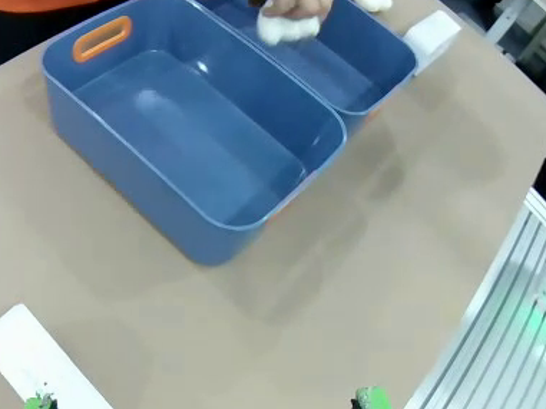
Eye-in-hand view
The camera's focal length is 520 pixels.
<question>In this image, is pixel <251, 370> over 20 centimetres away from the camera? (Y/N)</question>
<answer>Y</answer>
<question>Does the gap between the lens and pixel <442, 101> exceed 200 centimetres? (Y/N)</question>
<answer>N</answer>
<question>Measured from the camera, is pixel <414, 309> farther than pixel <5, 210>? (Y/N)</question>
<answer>Y</answer>
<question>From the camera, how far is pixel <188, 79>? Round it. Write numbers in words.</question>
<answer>Sixty-one centimetres</answer>
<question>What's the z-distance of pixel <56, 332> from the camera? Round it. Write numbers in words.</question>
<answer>Forty-two centimetres</answer>
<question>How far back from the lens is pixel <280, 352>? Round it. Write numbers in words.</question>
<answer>Forty-eight centimetres</answer>
